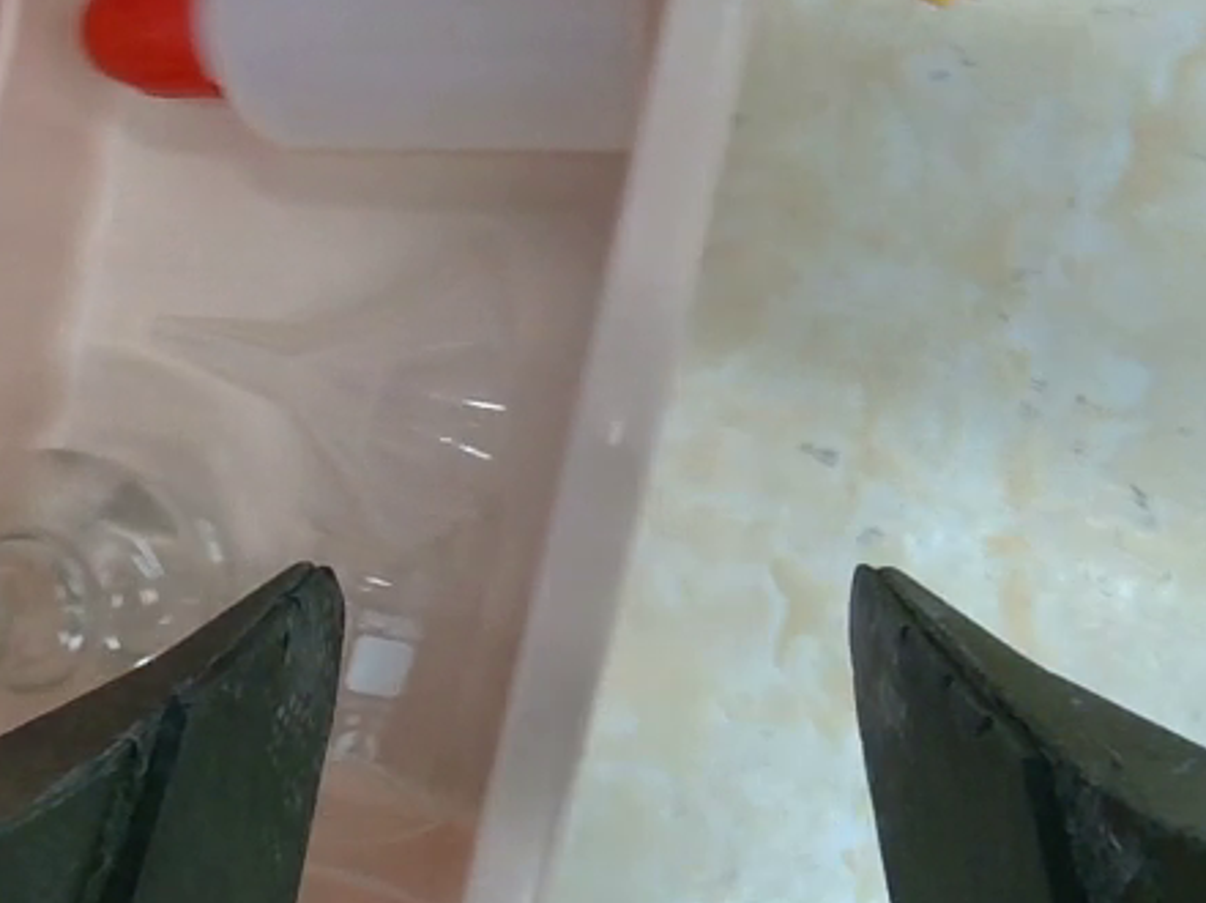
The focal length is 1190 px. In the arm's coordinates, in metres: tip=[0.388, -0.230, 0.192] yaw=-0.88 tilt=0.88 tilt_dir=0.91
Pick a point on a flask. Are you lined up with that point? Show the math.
Flask: at (28, 597)
Where the gripper would land if lowered straight down: (752, 510)
Error right in the picture ≈ -0.208 m
Error up in the picture ≈ -0.029 m
Picture right, in the arm's axes = (cos(yaw), sin(yaw)) = (cos(-0.88), sin(-0.88)) = (0.637, -0.771)
Picture up, in the arm's axes = (-sin(yaw), cos(yaw)) = (0.771, 0.637)
Move = error right × picture right + error up × picture up = -0.208 × (0.637, -0.771) + (-0.029) × (0.771, 0.637) = (-0.155, 0.142) m
Target = tip + move = (0.388, -0.230) + (-0.155, 0.142) = (0.233, -0.088) m
Length of the move = √((-0.155)² + 0.142²) = 0.210 m
Lined up (within 0.02 m)? 0.210 ≥ 0.02, so no
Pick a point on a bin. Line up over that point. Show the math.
Bin: at (616, 420)
Where the gripper would land if lowered straight down: (752, 510)
Error right in the picture ≈ -0.004 m
Error up in the picture ≈ 0.023 m
Picture right, in the arm's axes = (cos(yaw), sin(yaw)) = (cos(-0.88), sin(-0.88)) = (0.637, -0.771)
Picture up, in the arm's axes = (-sin(yaw), cos(yaw)) = (0.771, 0.637)
Move = error right × picture right + error up × picture up = -0.004 × (0.637, -0.771) + 0.023 × (0.771, 0.637) = (0.015, 0.018) m
Target = tip + move = (0.388, -0.230) + (0.015, 0.018) = (0.403, -0.212) m
Length of the move = √(0.015² + 0.018²) = 0.023 m
Lined up already (within 0.02 m)? 0.023 ≥ 0.02, so no
